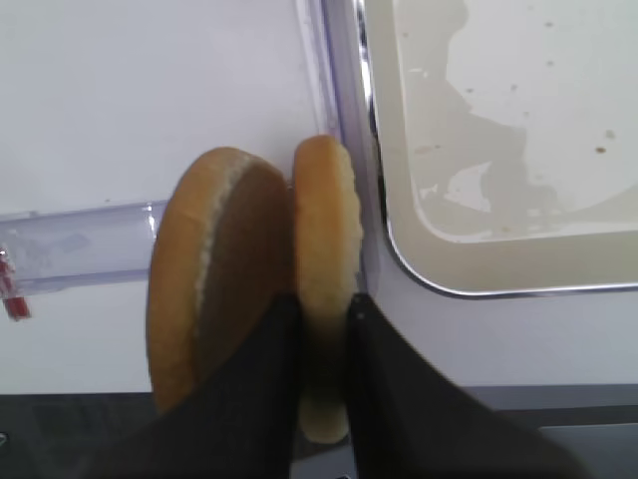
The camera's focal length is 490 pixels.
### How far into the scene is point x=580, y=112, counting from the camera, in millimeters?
about 166 millimeters

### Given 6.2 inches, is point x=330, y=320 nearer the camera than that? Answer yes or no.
yes

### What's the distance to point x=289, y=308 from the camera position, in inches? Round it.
about 4 inches

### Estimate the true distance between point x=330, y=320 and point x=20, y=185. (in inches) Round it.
about 7 inches

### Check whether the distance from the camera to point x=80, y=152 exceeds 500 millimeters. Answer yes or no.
no

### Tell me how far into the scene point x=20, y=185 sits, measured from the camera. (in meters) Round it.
about 0.21 meters

